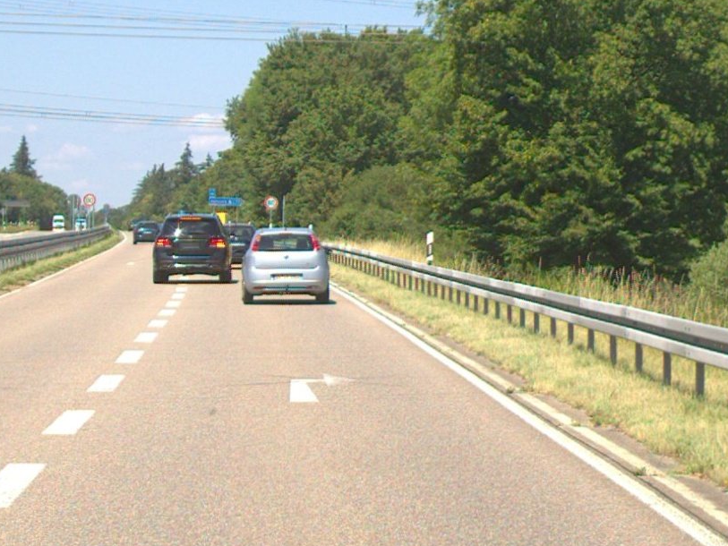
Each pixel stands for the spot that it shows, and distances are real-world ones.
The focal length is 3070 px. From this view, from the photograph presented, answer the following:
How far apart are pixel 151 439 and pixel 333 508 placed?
5.41 metres

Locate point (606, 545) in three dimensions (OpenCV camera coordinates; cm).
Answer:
(115, 128, 1456)

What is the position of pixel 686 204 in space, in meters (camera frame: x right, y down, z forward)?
(8.11, -1.71, 77.31)

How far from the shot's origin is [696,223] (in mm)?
77613

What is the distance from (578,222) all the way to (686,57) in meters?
5.10

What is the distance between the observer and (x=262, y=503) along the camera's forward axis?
55.1 feet

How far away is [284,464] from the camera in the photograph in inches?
770

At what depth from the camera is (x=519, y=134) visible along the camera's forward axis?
79197 mm

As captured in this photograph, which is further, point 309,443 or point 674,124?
point 674,124

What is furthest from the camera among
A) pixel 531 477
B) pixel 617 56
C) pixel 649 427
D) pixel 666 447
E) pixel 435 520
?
pixel 617 56

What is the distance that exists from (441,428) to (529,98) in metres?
57.0

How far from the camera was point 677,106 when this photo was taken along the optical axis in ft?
254

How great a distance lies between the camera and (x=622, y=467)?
19209 mm

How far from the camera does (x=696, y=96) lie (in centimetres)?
7814

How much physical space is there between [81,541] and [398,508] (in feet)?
7.62

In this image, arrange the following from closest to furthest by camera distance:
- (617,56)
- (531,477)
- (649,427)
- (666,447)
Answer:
(531,477)
(666,447)
(649,427)
(617,56)

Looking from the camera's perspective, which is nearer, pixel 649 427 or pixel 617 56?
pixel 649 427

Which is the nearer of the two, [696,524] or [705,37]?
[696,524]

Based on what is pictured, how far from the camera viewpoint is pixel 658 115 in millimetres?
77576

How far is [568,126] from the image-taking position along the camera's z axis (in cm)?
7901

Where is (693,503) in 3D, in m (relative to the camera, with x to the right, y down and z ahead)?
(1.80, 1.25, 16.83)

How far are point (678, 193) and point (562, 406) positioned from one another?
5176 centimetres

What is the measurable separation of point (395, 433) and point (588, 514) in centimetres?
624
